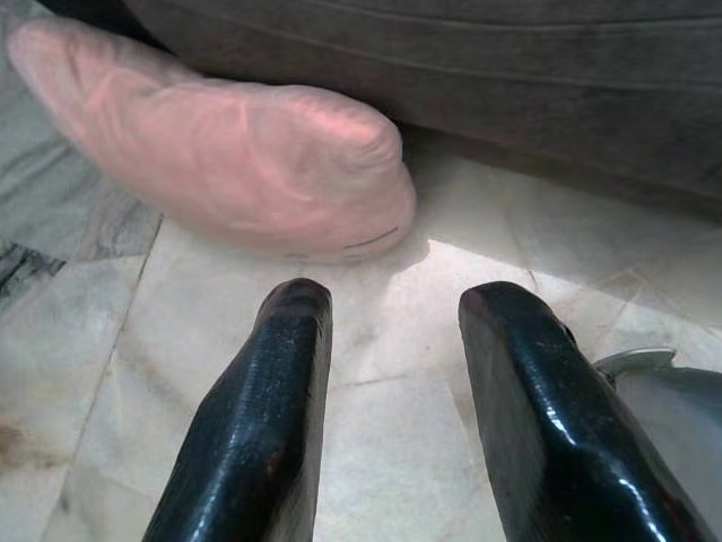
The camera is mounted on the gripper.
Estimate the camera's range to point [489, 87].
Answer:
0.313 meters
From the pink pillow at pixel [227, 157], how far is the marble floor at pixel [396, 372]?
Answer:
0.372 meters
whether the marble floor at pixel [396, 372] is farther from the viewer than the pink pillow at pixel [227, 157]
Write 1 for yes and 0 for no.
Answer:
1
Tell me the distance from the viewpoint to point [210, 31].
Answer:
0.349 meters
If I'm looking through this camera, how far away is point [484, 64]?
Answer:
0.296 meters
